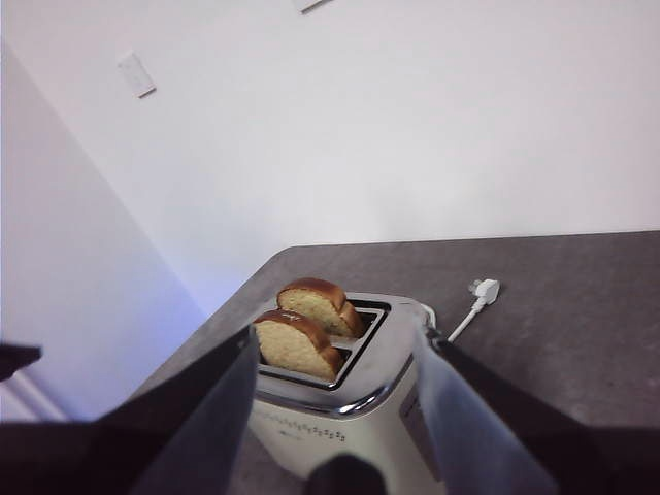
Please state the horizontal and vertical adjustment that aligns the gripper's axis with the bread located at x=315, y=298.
The in-plane displacement from the gripper axis to the bread located at x=315, y=298 amounts to 26 mm to the left and 165 mm down.
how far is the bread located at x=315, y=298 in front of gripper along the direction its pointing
349 mm or so.
